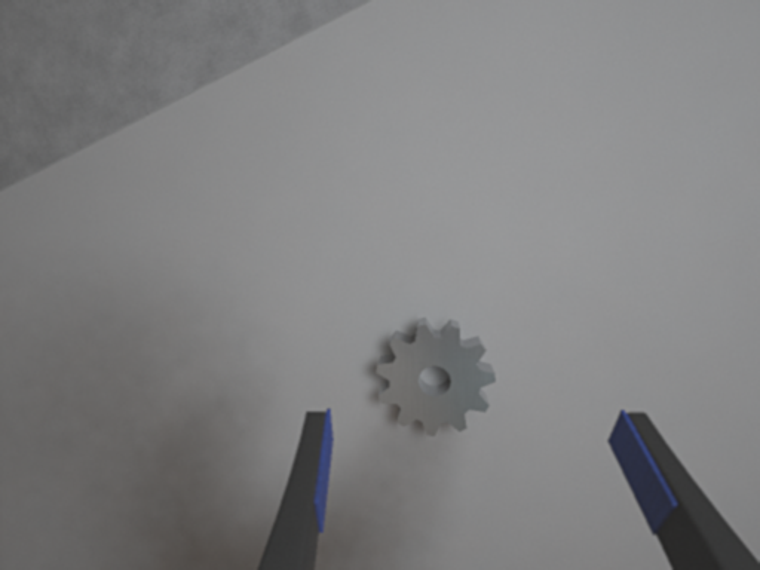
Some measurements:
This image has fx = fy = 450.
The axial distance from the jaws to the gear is 2.7 inches.
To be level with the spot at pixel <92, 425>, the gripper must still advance 3.2 inches.
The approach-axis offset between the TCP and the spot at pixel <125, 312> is 4.1 inches.
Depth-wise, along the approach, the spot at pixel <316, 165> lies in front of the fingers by 5.0 inches.
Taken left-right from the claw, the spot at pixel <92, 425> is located 7.0 inches left.
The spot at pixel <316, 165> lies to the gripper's left.
